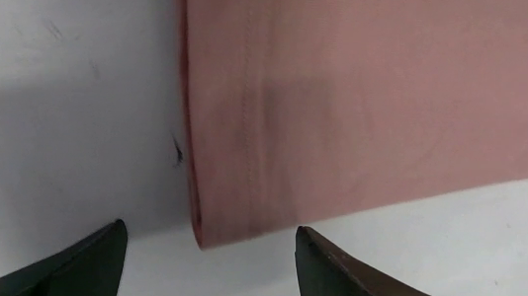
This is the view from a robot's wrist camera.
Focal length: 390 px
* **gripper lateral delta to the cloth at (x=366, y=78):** Right 0.061 meters.
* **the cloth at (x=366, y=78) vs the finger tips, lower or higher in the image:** Higher.
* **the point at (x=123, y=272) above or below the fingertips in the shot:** Below.
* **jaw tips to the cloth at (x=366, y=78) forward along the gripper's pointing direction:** 0.048 meters.
